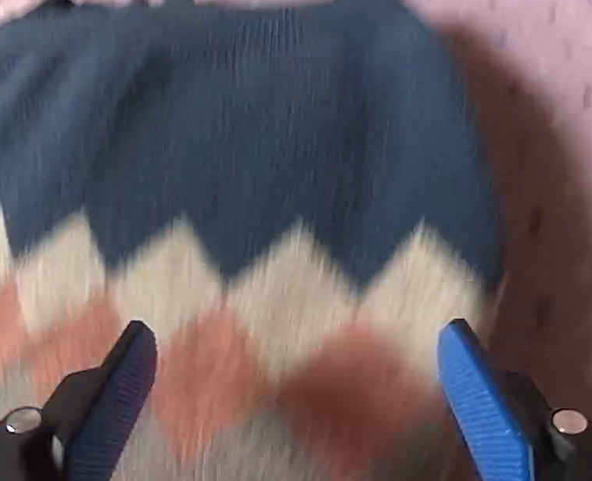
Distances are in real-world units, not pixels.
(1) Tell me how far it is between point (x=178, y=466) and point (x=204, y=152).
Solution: 13.2 cm
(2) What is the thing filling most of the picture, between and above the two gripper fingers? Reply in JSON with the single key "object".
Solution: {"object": "knitted garment"}
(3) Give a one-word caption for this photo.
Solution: Knitwear
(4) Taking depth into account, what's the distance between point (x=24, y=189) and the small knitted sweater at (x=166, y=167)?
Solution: 7.2 cm
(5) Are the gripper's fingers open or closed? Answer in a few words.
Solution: Open, spread wide apart
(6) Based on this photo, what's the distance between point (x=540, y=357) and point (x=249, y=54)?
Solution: 20.5 cm
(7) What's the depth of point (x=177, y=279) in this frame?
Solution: 18.4 cm
